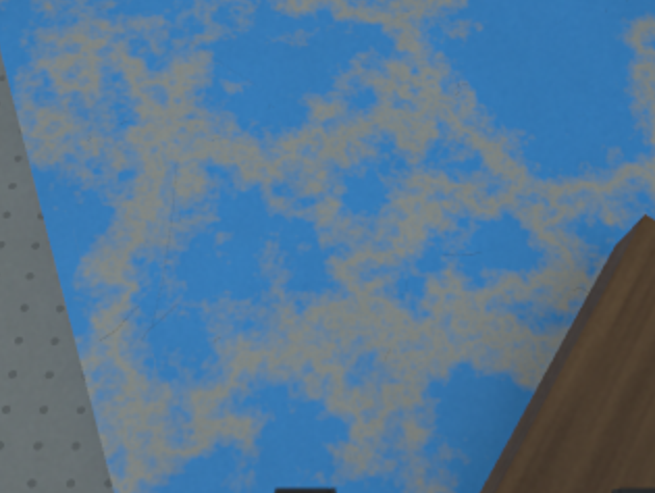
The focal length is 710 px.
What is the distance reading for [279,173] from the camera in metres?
0.207

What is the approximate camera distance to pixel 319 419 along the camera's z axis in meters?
0.178

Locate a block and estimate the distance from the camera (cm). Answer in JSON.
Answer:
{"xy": [622, 404], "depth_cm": 16.2}

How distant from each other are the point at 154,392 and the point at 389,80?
0.381 ft

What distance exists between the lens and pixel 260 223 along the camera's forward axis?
0.657 feet

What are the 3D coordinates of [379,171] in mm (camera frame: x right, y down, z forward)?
(15, -22, 209)

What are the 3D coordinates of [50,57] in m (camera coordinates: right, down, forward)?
(-0.081, -0.055, 0.220)

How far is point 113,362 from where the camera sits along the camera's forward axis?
0.182m

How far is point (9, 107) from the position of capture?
216 mm

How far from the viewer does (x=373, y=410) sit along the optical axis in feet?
0.587

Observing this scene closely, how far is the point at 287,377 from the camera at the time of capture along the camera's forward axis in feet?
0.597

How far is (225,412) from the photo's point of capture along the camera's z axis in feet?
0.583
